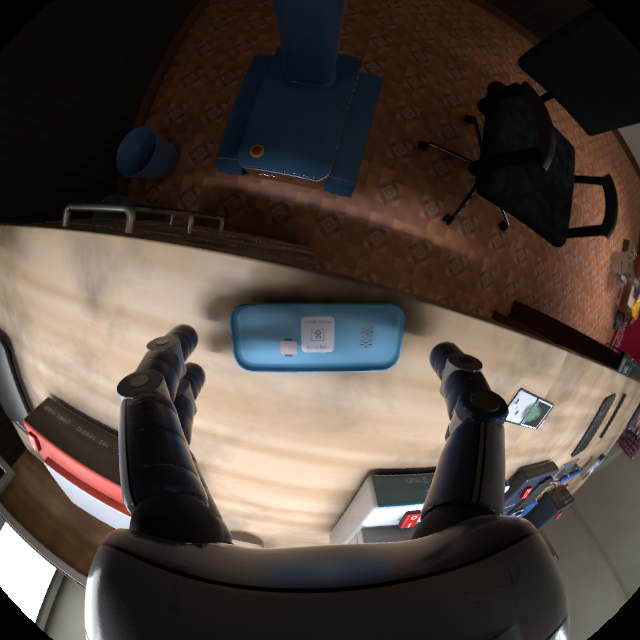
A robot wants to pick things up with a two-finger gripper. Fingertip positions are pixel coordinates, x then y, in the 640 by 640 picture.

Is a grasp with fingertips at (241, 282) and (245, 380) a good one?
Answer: No

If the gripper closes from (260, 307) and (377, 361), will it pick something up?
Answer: No

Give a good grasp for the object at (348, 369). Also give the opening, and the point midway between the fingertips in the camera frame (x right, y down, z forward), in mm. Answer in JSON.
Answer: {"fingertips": [[316, 382], [319, 282]], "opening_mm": 70, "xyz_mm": [-1, 10, 159]}

